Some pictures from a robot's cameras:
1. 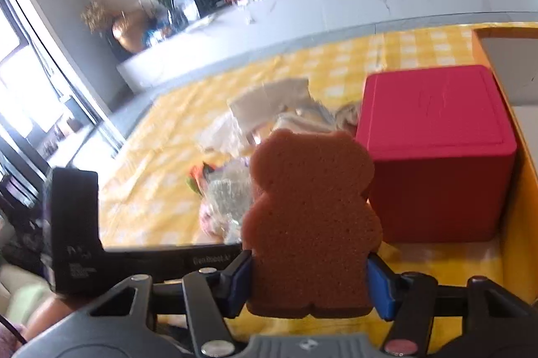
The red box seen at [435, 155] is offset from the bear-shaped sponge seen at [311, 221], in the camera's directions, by 8.1 cm right, 3.5 cm up and 6.3 cm forward.
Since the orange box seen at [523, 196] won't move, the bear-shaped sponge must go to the right in the image to meet it.
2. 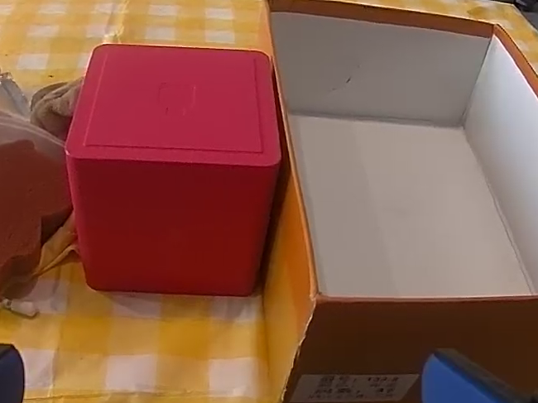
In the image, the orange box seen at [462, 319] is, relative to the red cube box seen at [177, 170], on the right.
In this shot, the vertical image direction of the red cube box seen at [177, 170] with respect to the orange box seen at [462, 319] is up.
